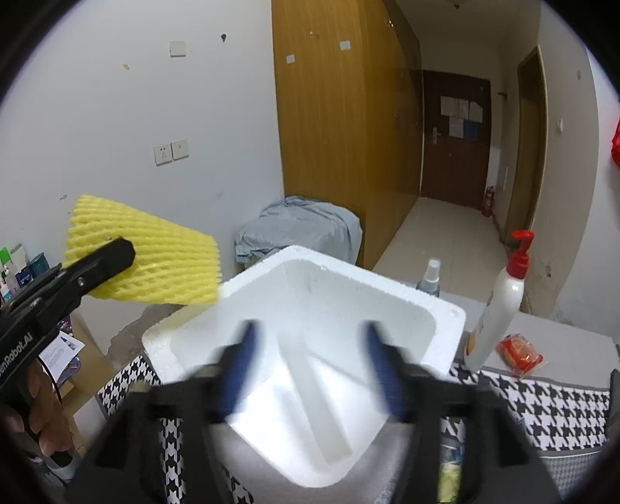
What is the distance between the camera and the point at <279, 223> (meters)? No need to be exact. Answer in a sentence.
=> I'd estimate 1.3m.
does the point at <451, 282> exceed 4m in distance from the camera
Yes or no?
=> no
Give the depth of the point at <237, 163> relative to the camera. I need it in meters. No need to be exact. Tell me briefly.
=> Somewhere near 1.2m.
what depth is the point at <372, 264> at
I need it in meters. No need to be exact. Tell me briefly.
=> Somewhere near 1.8m.
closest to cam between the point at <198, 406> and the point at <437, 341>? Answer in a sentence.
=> I'd say the point at <198, 406>.
